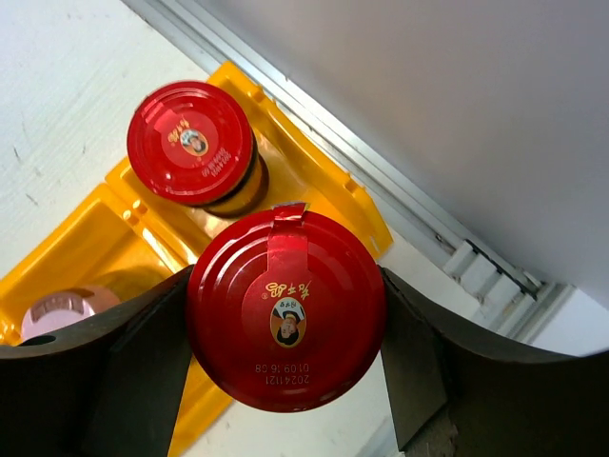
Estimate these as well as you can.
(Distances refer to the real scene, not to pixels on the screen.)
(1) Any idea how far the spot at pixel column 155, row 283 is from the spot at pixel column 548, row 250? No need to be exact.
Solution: 33 cm
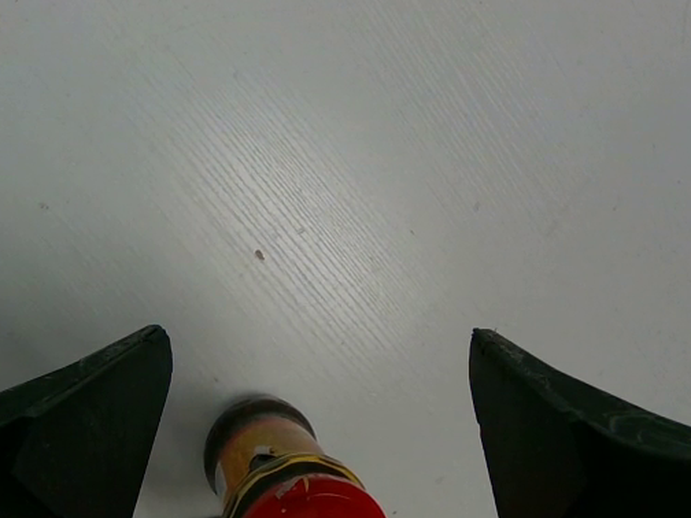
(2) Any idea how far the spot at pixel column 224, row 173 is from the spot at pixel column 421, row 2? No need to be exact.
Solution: 17 cm
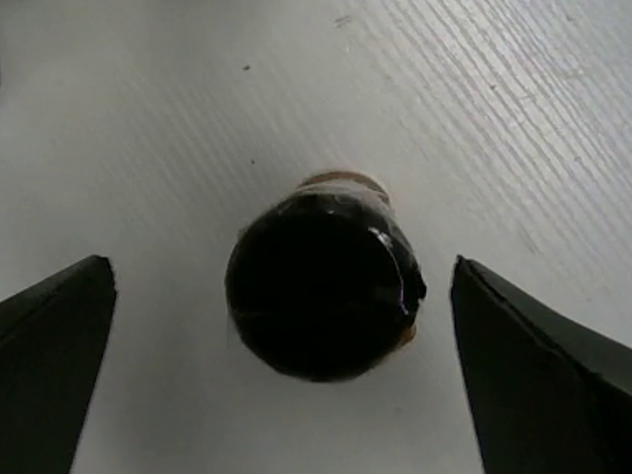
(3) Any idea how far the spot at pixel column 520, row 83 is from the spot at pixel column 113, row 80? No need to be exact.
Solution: 15 cm
